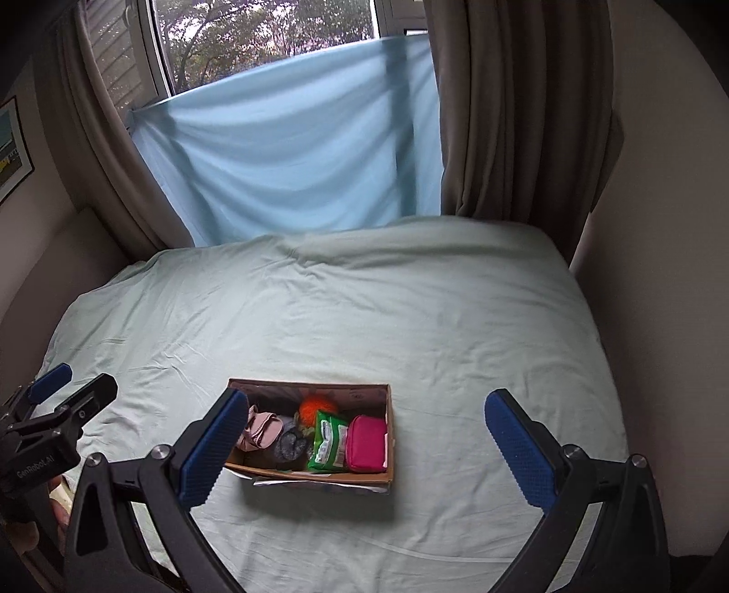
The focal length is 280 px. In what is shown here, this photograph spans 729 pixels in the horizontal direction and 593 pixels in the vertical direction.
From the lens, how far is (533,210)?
0.80 metres

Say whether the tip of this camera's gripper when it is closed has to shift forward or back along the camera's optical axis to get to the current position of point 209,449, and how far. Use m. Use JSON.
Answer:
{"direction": "back", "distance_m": 0.050}

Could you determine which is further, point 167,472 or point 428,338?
point 428,338

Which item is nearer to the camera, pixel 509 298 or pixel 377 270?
pixel 509 298

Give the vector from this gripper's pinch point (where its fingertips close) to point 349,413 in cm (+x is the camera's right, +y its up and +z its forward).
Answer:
(-3.1, -15.5, 37.9)

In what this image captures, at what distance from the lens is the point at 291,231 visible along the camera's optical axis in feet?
3.73

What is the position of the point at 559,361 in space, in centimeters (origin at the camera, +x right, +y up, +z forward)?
(42.0, -10.7, 49.6)

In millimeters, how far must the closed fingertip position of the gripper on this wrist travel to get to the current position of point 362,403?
387

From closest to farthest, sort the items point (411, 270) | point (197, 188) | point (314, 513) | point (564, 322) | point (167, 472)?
point (167, 472), point (314, 513), point (564, 322), point (411, 270), point (197, 188)

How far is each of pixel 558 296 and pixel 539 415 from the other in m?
0.32

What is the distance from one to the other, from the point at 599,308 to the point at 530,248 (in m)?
0.34

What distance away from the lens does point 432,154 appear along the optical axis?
85.5 centimetres

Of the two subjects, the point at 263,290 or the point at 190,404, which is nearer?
the point at 190,404

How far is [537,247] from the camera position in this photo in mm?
671

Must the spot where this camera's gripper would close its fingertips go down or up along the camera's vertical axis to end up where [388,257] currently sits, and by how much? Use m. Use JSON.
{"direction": "up", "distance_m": 0.181}

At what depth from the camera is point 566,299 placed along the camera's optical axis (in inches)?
22.90

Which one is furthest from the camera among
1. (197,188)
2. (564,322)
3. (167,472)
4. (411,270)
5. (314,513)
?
(197,188)

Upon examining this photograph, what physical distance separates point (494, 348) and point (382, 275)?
1.097 feet

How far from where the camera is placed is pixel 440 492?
39.7 centimetres

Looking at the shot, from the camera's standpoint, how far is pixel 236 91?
66.9cm

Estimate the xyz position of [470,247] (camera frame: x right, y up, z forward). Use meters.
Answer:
(0.282, 0.172, 0.704)

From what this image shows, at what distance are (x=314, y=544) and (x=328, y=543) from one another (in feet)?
0.09

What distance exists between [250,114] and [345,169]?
41.6cm

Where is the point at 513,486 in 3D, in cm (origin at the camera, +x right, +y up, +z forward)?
(26.1, -30.7, 37.0)

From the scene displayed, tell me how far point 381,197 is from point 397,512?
994mm

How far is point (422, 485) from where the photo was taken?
0.41m

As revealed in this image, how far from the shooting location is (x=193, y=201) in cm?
101.8
